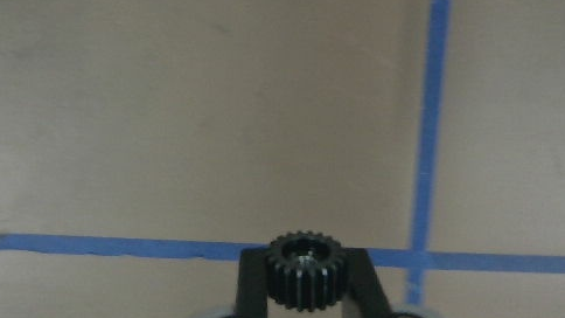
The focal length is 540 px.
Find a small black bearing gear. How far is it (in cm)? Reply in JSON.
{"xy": [306, 262], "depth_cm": 14.0}
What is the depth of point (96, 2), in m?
0.260
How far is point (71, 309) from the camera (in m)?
0.282
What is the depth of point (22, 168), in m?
0.270
